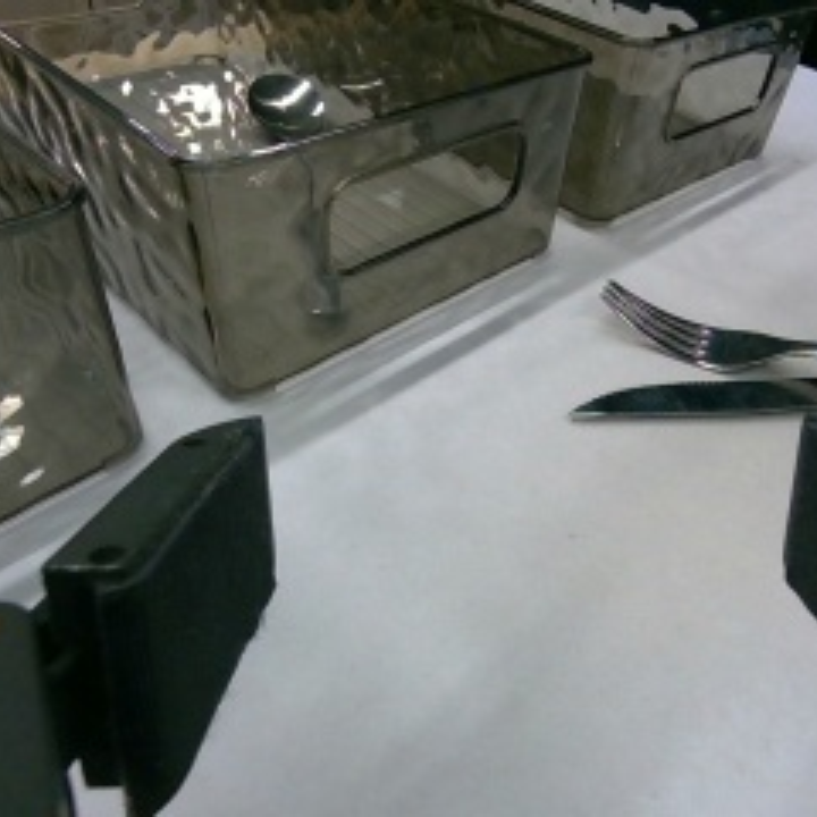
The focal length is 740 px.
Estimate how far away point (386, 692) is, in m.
0.163
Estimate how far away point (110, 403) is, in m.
0.188
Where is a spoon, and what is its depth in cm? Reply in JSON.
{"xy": [284, 100], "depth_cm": 34.3}
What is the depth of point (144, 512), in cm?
7.5
